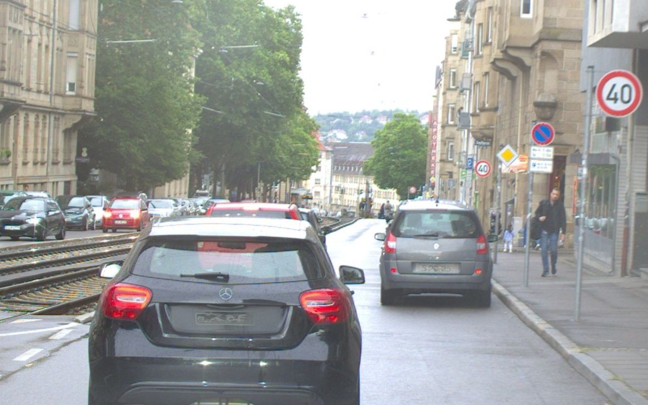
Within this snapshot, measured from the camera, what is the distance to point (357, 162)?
12.0 m

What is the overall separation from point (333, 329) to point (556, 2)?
193 feet

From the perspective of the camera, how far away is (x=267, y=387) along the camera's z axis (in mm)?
11574

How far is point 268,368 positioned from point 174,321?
65 centimetres

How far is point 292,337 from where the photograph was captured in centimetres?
1164

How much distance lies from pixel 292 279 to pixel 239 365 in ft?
2.02

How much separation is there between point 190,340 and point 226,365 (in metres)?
0.29

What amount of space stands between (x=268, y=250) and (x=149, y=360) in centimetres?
100

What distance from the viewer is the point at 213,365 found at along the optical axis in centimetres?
1158

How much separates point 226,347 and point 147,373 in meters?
0.50

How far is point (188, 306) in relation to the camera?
11.6 m

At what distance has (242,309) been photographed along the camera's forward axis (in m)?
11.6

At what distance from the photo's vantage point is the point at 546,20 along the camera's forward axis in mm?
70129

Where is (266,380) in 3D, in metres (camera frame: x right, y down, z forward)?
(-0.35, 1.08, 11.60)

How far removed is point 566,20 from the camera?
65.2m

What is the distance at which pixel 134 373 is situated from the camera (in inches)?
458

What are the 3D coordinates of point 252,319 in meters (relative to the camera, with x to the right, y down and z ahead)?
(-0.44, 0.71, 11.64)

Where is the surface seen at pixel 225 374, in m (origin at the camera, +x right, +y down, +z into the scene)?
(-0.59, 1.03, 11.54)
